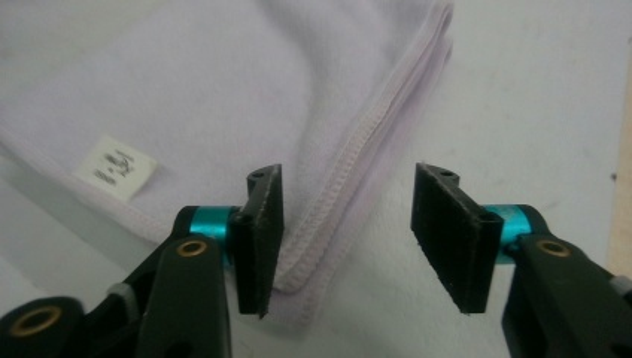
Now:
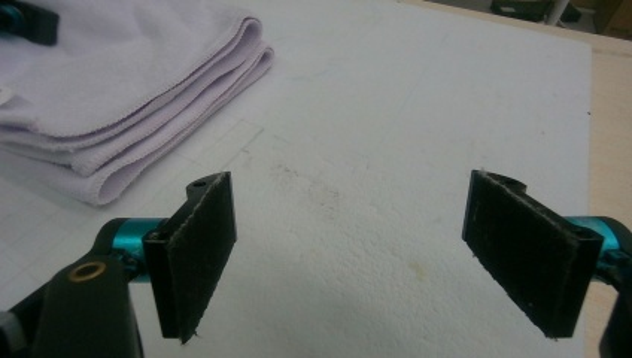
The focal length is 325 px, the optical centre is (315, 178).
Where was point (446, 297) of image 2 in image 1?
hidden
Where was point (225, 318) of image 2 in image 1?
hidden
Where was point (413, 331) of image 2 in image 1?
[420, 260]
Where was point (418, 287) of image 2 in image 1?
hidden
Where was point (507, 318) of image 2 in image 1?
hidden
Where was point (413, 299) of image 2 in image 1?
hidden
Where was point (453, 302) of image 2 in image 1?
hidden
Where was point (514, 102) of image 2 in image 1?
[543, 32]
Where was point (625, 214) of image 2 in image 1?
out of view
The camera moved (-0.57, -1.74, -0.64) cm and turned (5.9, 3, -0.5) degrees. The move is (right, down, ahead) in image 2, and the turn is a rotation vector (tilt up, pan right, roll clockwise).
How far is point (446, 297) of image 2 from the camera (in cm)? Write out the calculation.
Same point in image 1: hidden, so can't triangulate
Depth by eye ≈ 14.8 cm
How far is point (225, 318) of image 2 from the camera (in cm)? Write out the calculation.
Same point in image 1: hidden, so can't triangulate
Depth by eye ≈ 14.2 cm
